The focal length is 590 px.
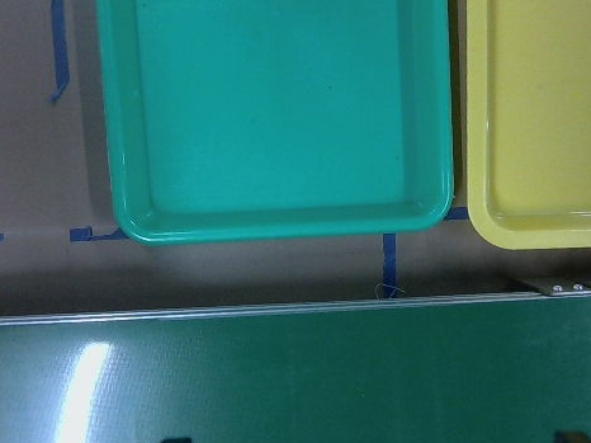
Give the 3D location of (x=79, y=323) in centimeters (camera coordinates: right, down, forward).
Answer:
(-14.5, 6.8, 40.2)

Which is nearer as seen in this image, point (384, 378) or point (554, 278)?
point (384, 378)

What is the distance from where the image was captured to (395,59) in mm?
450

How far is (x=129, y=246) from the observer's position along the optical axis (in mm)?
469

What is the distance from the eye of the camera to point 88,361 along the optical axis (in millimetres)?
405

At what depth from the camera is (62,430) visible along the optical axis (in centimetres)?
40.9

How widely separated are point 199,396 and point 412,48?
0.975 ft

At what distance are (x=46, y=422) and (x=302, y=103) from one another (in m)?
0.29

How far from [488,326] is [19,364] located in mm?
319

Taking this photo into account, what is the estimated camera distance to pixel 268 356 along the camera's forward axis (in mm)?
402

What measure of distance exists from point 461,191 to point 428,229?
3.9 centimetres

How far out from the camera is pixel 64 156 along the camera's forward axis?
0.46m

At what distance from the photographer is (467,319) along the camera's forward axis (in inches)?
15.62

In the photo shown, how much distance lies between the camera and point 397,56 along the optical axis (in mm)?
450

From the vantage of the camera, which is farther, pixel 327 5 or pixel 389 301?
pixel 327 5

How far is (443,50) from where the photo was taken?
0.43m

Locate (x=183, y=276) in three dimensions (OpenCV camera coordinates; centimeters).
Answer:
(-8.8, 4.3, 47.0)

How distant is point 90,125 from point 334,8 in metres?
0.20

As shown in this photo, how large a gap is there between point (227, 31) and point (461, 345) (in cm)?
28.6

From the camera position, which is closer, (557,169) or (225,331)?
(225,331)

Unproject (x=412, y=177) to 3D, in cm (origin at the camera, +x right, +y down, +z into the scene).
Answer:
(9.1, -3.5, 45.7)
